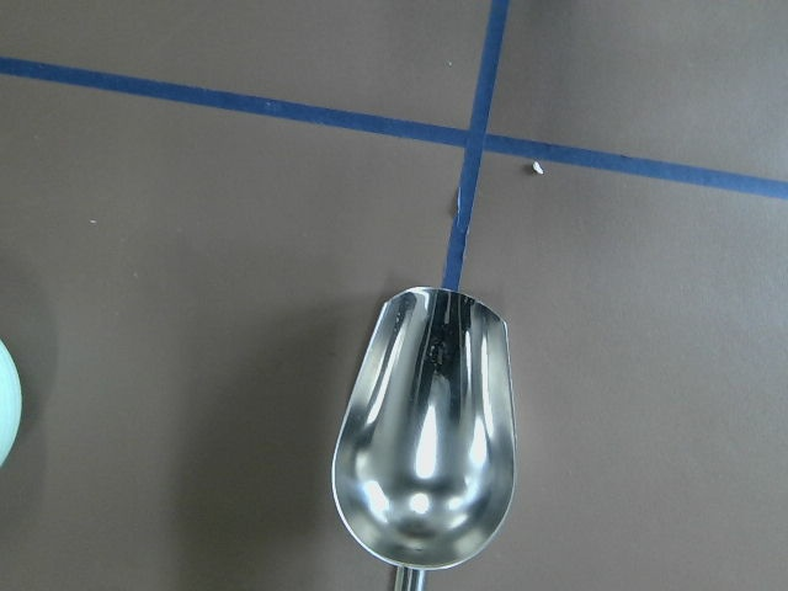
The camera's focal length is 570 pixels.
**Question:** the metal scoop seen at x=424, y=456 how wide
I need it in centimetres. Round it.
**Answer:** 10 centimetres

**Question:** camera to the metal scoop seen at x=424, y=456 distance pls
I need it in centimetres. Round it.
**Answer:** 31 centimetres

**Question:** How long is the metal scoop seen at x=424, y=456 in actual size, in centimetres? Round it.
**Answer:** 15 centimetres

